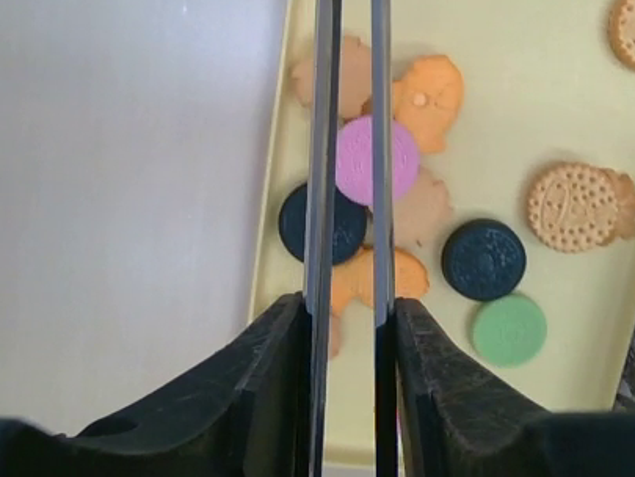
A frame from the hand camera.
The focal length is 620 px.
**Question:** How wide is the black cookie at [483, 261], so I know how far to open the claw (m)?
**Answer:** 0.046 meters wide.

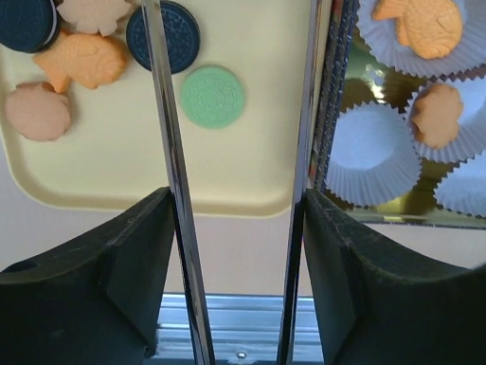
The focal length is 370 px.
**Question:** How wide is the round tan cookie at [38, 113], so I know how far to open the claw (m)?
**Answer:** 0.042 meters wide.

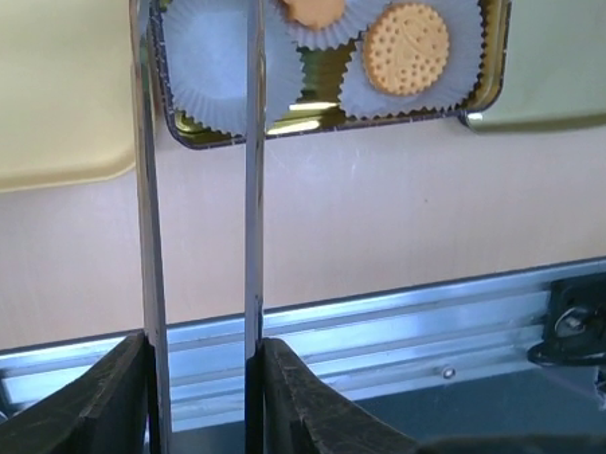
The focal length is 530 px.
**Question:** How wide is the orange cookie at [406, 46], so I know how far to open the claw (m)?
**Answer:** 0.048 meters wide.

